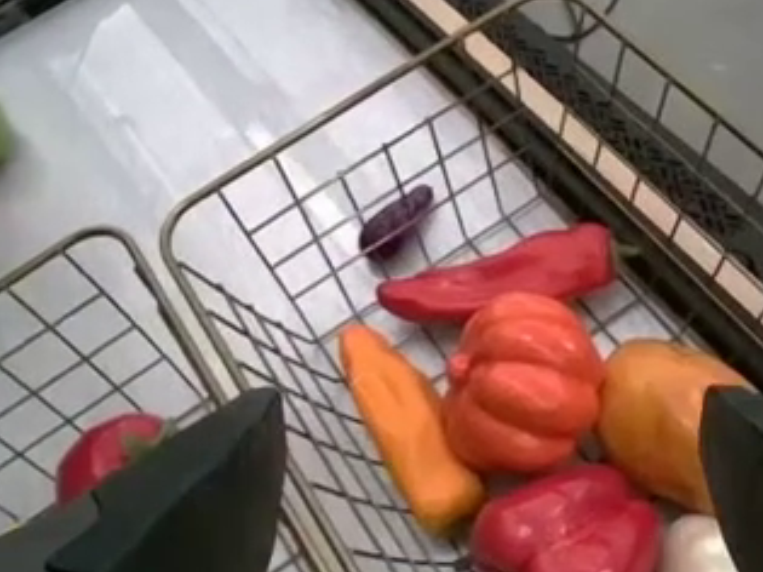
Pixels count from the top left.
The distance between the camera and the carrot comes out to 14.9 in.
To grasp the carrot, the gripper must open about 1.4 in.
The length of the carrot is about 4.5 in.
